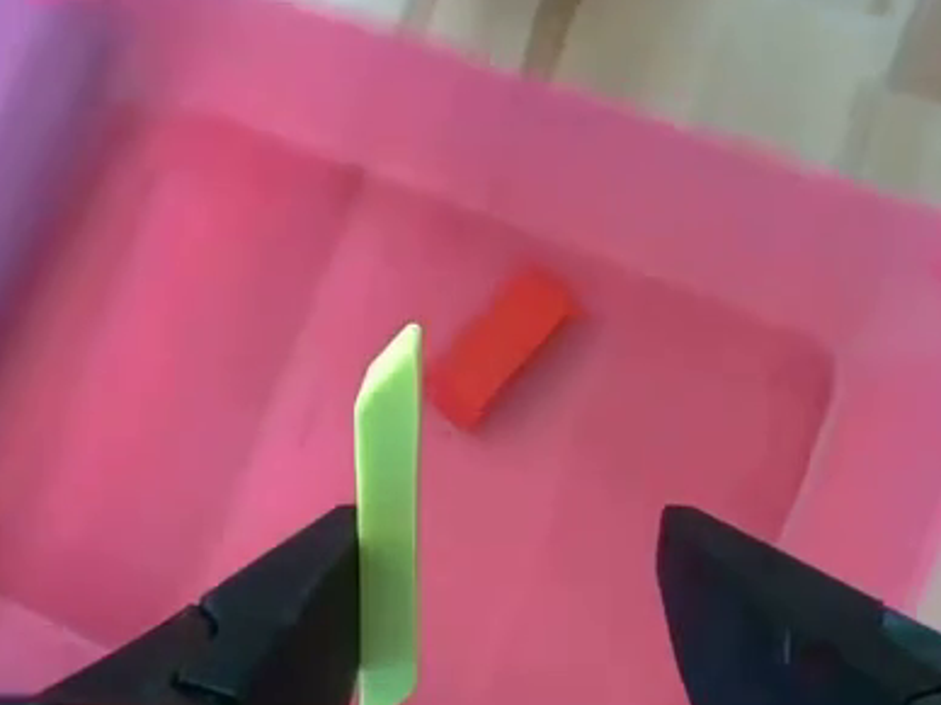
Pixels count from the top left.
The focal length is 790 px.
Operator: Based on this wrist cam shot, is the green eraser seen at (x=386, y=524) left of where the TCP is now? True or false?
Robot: True.
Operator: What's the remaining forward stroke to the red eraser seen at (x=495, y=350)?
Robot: ~124 mm.
